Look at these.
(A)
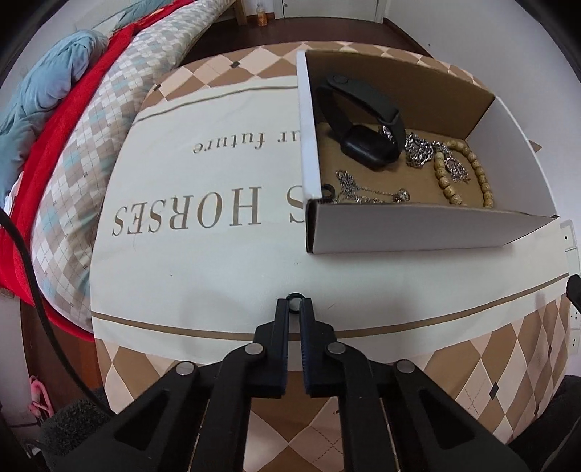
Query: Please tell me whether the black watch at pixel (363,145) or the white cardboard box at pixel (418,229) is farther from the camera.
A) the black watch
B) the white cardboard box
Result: A
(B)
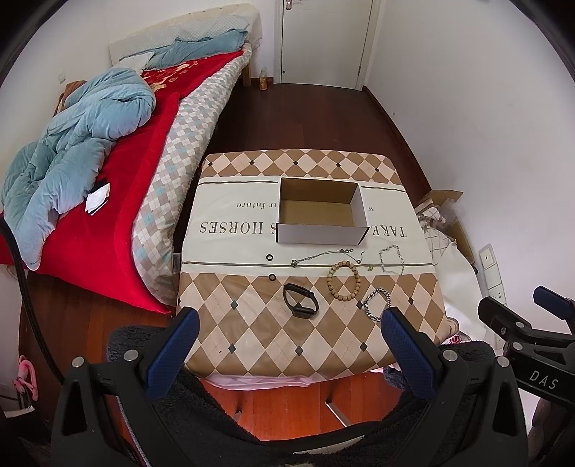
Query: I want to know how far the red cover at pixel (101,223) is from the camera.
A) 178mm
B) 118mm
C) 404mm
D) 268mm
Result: C
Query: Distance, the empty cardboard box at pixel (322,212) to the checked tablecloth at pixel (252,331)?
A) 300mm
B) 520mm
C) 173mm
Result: A
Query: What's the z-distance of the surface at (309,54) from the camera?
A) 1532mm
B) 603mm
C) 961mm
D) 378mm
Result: A
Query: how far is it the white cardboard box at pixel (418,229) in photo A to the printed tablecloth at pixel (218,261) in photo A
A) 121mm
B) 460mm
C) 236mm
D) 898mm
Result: A
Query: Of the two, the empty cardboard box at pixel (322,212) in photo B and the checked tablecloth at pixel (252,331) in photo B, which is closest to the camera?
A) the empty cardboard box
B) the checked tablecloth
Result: B
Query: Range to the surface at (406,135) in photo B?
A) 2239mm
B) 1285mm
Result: B
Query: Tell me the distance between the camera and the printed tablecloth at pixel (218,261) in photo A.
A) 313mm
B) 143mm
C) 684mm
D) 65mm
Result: B
